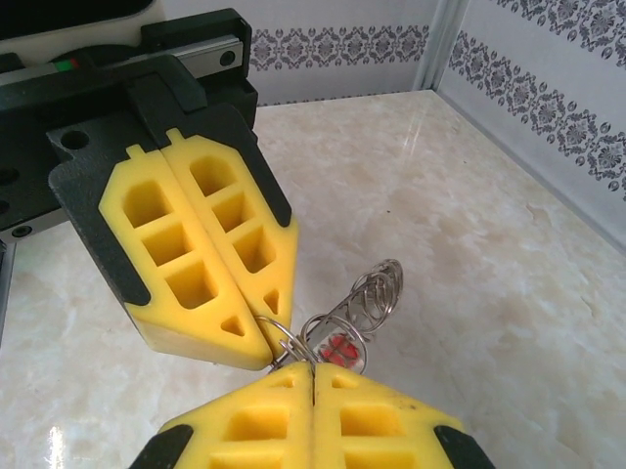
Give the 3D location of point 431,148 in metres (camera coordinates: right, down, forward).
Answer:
(0.195, -0.149, 0.631)

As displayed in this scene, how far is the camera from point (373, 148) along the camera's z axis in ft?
2.017

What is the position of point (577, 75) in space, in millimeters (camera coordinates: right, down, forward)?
(382, -236, 550)

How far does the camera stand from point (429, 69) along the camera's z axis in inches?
31.52

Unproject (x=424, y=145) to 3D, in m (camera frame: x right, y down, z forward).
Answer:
(0.185, -0.155, 0.636)

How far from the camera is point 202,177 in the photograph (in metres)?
0.107

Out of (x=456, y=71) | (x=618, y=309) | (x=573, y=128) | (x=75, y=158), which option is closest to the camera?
(x=75, y=158)

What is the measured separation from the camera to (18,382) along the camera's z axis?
1.054 ft

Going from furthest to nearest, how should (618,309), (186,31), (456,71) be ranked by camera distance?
(456,71), (618,309), (186,31)

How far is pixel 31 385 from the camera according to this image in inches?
12.62

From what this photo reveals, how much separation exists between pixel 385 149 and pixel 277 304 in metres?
0.548

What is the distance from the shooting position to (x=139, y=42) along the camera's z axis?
0.117 metres

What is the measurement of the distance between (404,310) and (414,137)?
351mm

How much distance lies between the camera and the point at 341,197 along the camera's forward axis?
1.722 feet

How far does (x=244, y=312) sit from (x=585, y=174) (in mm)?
638

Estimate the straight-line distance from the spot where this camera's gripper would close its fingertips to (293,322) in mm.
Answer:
298

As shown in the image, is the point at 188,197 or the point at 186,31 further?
the point at 186,31

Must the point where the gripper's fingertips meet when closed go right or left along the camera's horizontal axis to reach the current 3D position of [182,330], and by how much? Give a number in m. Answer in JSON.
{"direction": "left", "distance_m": 0.032}

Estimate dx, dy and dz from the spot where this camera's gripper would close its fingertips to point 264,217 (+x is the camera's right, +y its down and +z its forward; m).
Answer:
(-0.014, -0.041, 0.014)

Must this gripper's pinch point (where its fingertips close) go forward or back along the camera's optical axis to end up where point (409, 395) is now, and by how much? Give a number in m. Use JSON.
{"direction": "forward", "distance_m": 0.254}

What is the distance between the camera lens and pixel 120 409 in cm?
31.4

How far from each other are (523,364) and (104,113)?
16.33 inches

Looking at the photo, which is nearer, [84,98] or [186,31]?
[84,98]

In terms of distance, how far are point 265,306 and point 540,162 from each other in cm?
66.7

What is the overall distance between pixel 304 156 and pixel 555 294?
375mm

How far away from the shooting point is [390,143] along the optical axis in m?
0.629

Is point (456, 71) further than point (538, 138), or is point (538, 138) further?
point (456, 71)
